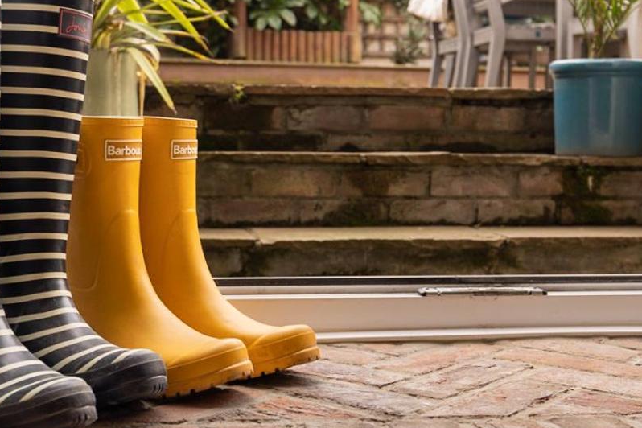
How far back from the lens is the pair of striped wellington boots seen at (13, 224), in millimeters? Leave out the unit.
821
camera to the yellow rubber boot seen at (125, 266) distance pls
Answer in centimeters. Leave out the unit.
88.4
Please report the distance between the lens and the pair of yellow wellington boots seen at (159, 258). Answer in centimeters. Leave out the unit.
93.8
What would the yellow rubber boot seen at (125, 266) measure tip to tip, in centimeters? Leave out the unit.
25.2
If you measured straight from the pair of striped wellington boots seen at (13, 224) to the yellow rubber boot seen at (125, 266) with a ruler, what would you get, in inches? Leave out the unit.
4.3
